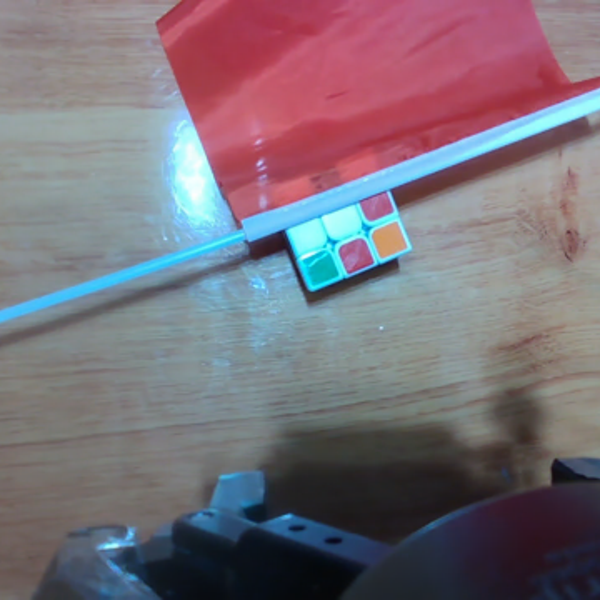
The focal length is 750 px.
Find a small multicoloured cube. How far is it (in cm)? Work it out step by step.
Location: (352, 240)
Endpoints: (295, 263), (400, 220)
Apparent size = sqrt((400 - 295)**2 + (263 - 220)**2) = 113 px
True size ~ 5.5 cm
Depth = focal length * true size / apparent size = 750 * 5.5 / 113 = 36.5 cm
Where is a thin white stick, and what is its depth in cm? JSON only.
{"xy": [112, 280], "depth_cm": 36.7}
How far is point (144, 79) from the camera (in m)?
0.42
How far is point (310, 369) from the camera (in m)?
0.43
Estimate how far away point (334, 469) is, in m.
0.43
